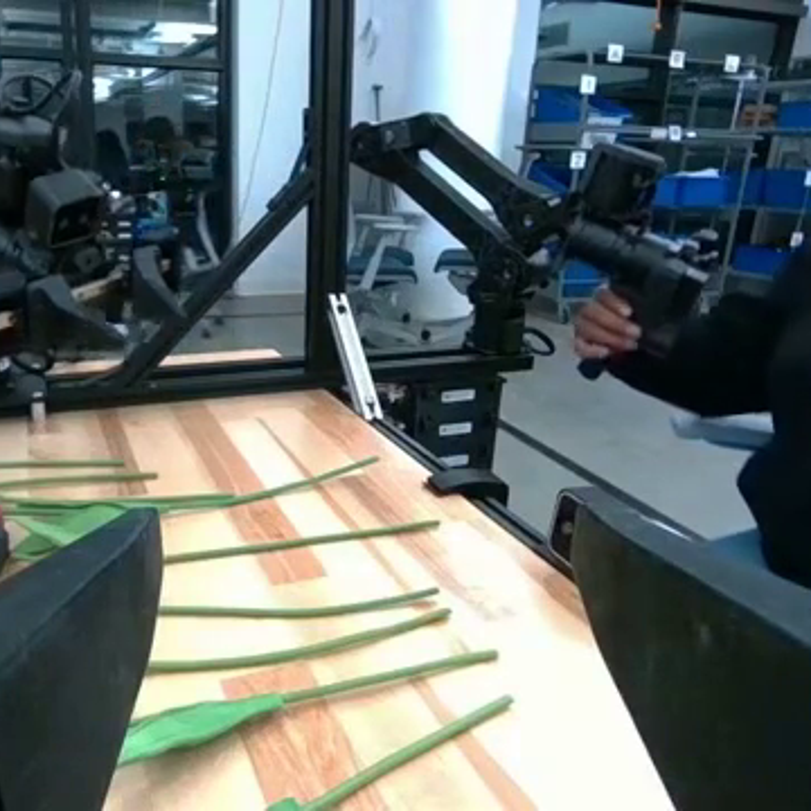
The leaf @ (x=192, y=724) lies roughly 27.7 cm from the fingertips.
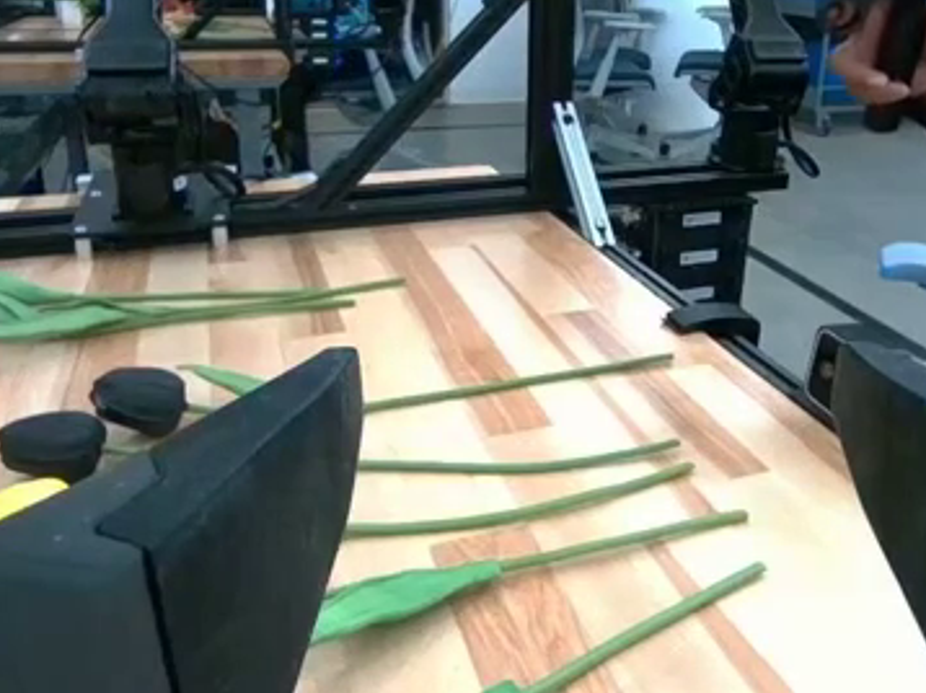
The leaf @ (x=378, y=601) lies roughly 27.6 cm from the fingertips.
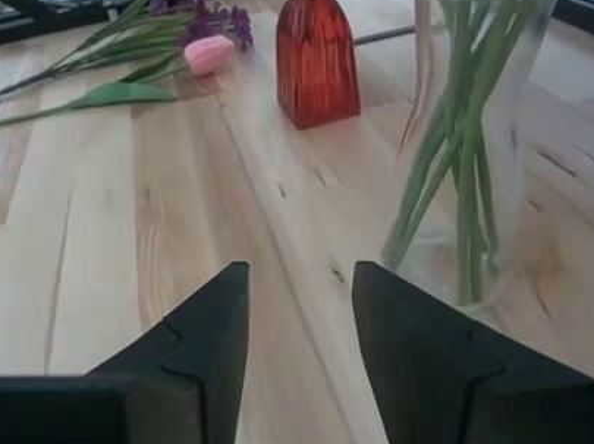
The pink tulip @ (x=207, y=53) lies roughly 37.0 cm from the fingertips.
